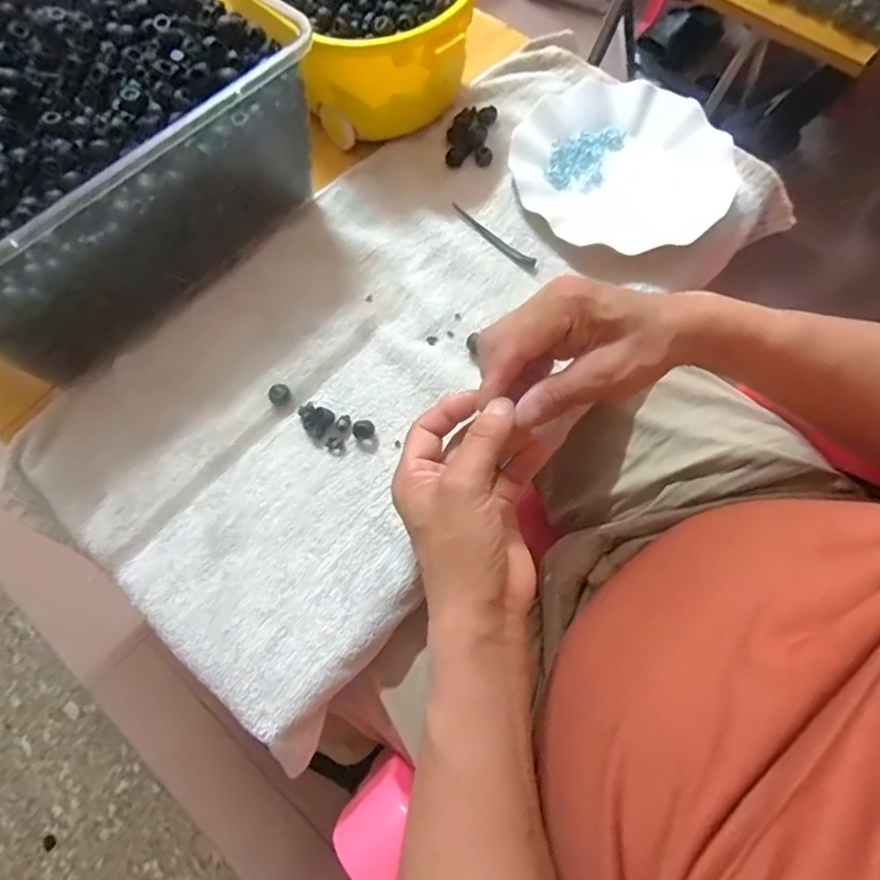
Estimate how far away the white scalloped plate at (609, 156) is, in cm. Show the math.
Edge pixels: (509, 167), (736, 167)
Real span parallel to the image plane ≈ 19.2 cm
Apparent span = 736 - 509 = 227 px
Focal length ≈ 580 px
Depth = focal length * real span / apparent span = 580 * 19.2 / 227 = 49.1 cm
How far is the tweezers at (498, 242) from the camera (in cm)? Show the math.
Edge pixels: (454, 209), (536, 267)
Real span parallel to the image plane ≈ 8.3 cm
Apparent span = sqrt((536 - 454)^2 + (267 - 209)^2) = 100 px
Depth = focal length * real span / apparent span = 580 * 8.3 / 100 = 48.1 cm
